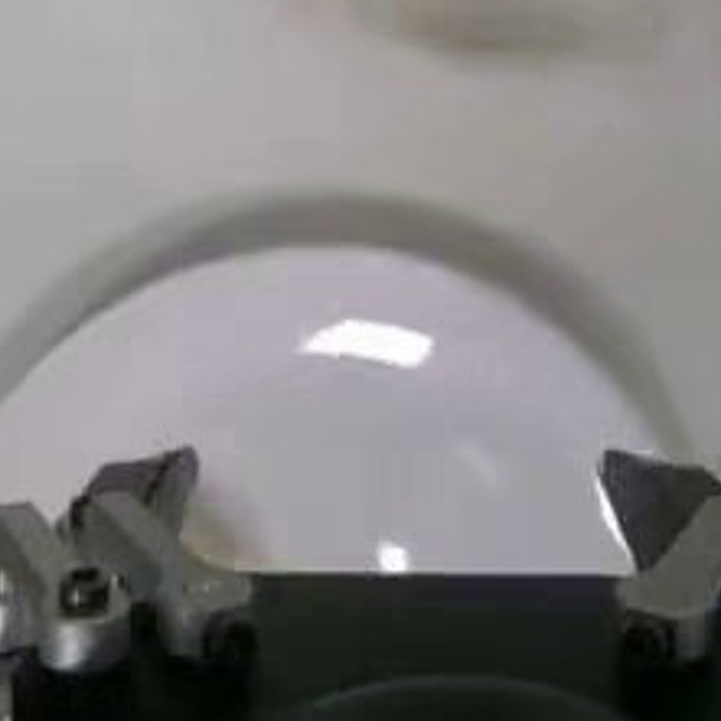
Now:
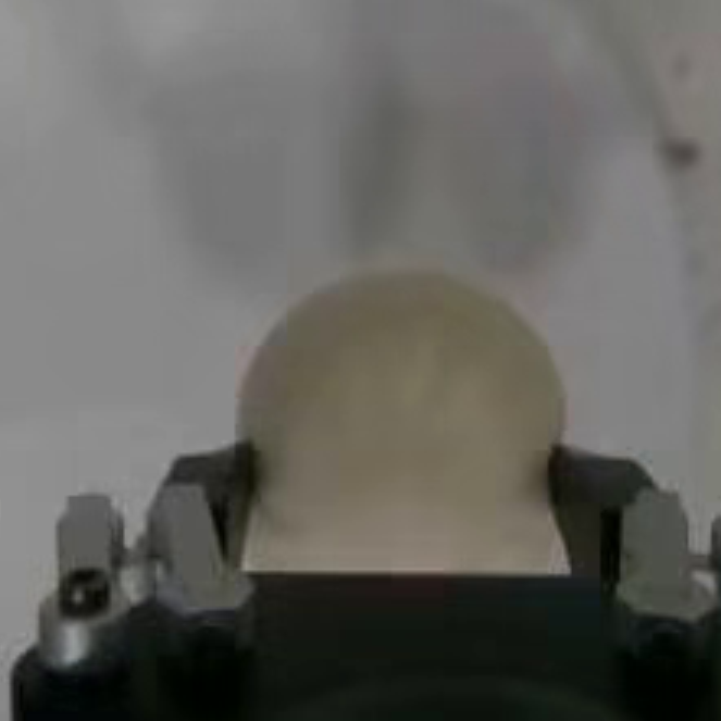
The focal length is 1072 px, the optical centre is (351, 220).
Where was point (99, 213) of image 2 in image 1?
[268, 528]
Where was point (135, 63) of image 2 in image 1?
[313, 421]
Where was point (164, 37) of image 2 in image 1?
[338, 404]
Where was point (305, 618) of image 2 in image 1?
on the gripper
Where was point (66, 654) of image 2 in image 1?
on the gripper
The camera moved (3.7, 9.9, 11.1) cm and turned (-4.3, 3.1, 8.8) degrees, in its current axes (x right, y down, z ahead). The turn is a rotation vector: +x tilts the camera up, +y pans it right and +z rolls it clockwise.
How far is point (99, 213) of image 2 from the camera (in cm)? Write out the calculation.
Match in image 1: (268, 528)
Lens distortion: small
Corrected for the turn = (268, 528) rotated by (4.3, -3.1, -8.8) degrees = (253, 457)
Disparity in y = 457 - 213 = 244 px
Pixels from centre = 457 - 220 = 237 px
Depth = (focal length * move down - pixels from centre * move ahead) / disparity = (1072 * 9.9 - 237 * 11.1) / 244 = (10612.8 - 2630.7) / 244 = 7982.1 / 244 = 32.7 cm
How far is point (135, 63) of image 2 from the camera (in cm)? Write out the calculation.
Match in image 1: (313, 421)
Lens distortion: small
Corrected for the turn = (313, 421) rotated by (4.3, -3.1, -8.8) degrees = (281, 347)
Disparity in y = 347 - 63 = 284 px
Pixels from centre = 347 - 220 = 127 px
Depth = (focal length * move down - pixels from centre * move ahead) / disparity = (1072 * 9.9 - 127 * 11.1) / 284 = (10612.8 - 1409.7) / 284 = 9203.1 / 284 = 32.4 cm
